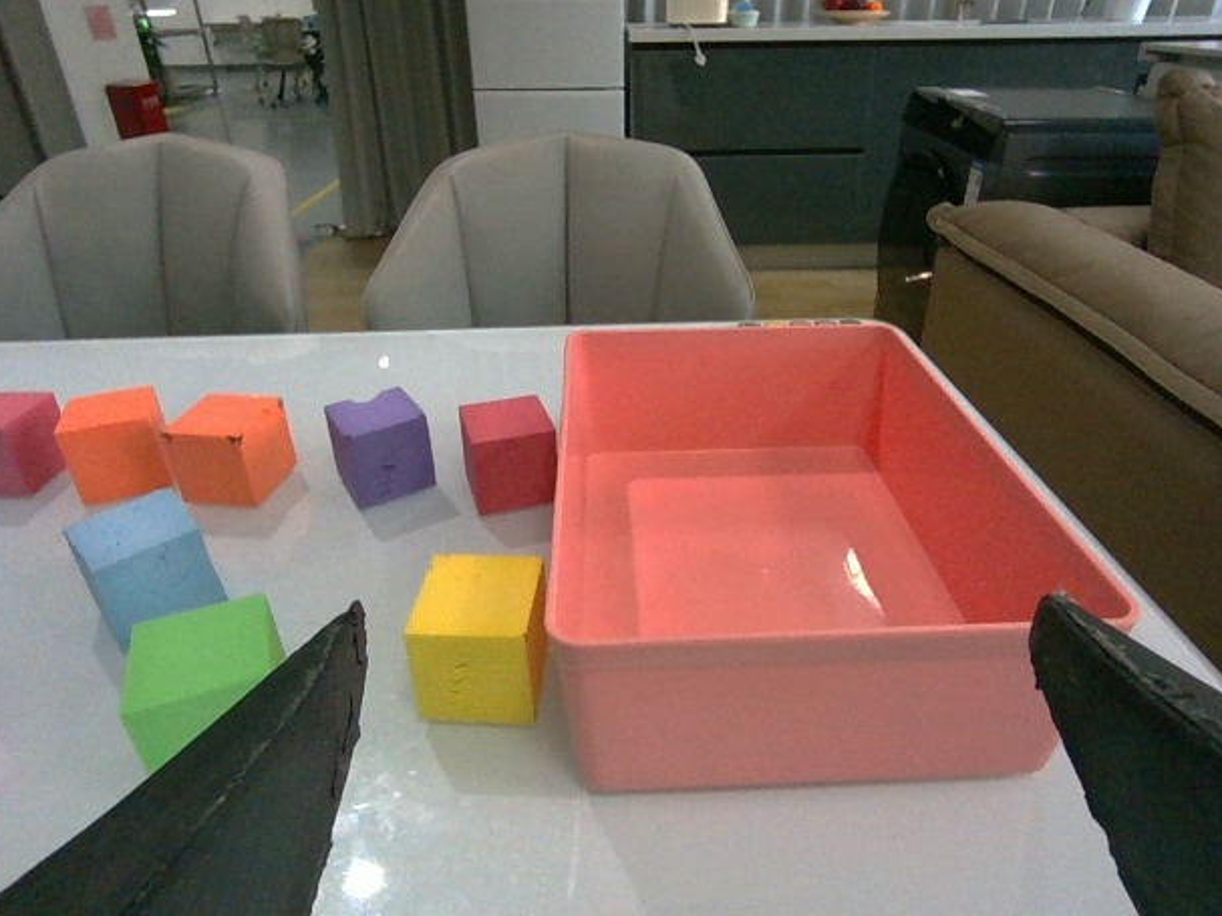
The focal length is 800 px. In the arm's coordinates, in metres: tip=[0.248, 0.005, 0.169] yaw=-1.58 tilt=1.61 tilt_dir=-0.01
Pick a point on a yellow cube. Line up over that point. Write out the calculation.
Yellow cube: pixel (478, 639)
Where the gripper would land: below the picture
Gap right in the picture ≈ -0.073 m
Gap up in the picture ≈ 0.214 m
Picture right, in the arm's axes = (cos(yaw), sin(yaw)) = (cos(-1.58), sin(-1.58)) = (-0.009, -1.000)
Picture up, in the arm's axes = (-sin(yaw), cos(yaw)) = (1.000, -0.009)
Move = gap right × picture right + gap up × picture up = -0.073 × (-0.009, -1.000) + 0.214 × (1.000, -0.009) = (0.215, 0.071) m
New position = tip + move = (0.248, 0.005) + (0.215, 0.071) = (0.463, 0.076) m
Length of the move = √(0.215² + 0.071²) = 0.226 m
Lined up before the move (within 0.02 m)? 0.226 ≥ 0.02, so no
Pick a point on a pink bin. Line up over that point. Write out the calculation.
Pink bin: pixel (820, 725)
Where the gripper would land: below the picture
Gap right in the picture ≈ 0.080 m
Gap up in the picture ≈ 0.174 m
Picture right, in the arm's axes = (cos(yaw), sin(yaw)) = (cos(-1.58), sin(-1.58)) = (-0.009, -1.000)
Picture up, in the arm's axes = (-sin(yaw), cos(yaw)) = (1.000, -0.009)
Move = gap right × picture right + gap up × picture up = 0.080 × (-0.009, -1.000) + 0.174 × (1.000, -0.009) = (0.173, -0.082) m
New position = tip + move = (0.248, 0.005) + (0.173, -0.082) = (0.421, -0.077) m
Length of the move = √(0.173² + (-0.082)²) = 0.191 m
Lined up before the move (within 0.02 m)? 0.191 ≥ 0.02, so no
